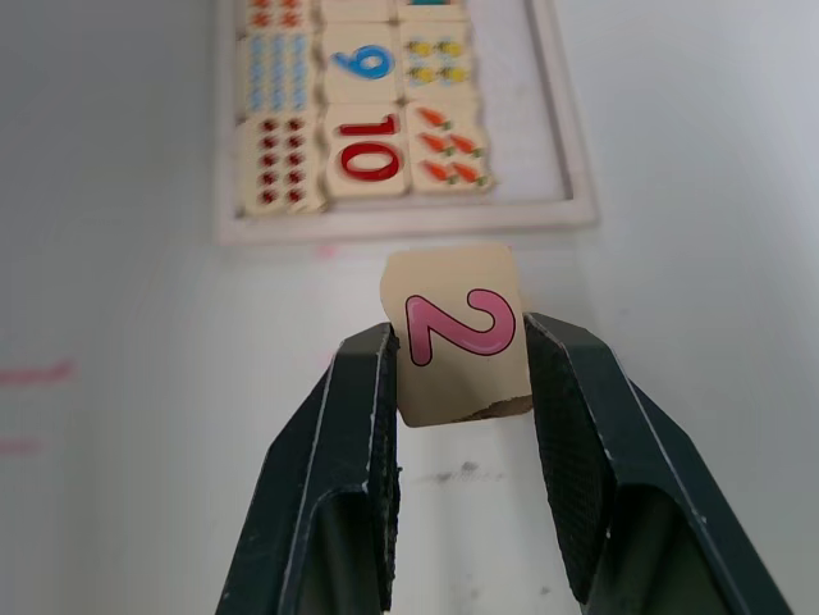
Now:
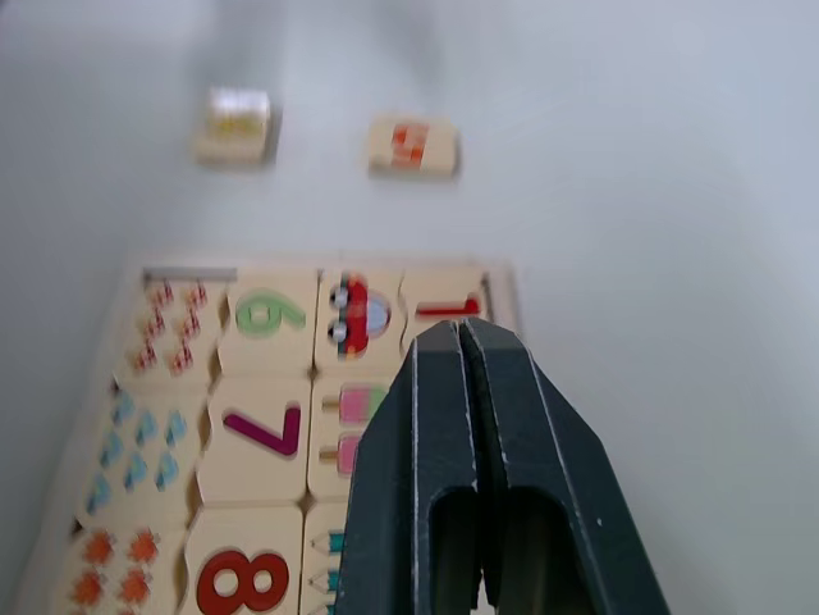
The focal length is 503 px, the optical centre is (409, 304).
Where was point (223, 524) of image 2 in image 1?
out of view
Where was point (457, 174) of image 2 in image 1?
out of view
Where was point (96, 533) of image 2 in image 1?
out of view
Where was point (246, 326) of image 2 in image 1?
out of view
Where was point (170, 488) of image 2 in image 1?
out of view
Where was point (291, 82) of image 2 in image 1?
out of view
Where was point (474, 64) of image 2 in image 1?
out of view
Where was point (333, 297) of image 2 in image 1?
out of view
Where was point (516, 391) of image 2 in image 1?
on the gripper
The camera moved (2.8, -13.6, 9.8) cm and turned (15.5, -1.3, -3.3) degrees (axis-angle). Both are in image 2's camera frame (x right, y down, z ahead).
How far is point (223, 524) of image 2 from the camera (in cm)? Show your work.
Same point in image 1: out of view, so can't triangulate
Estimated depth ≈ 12.5 cm
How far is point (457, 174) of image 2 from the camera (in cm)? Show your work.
Same point in image 1: out of view, so can't triangulate
Estimated depth ≈ 20.2 cm
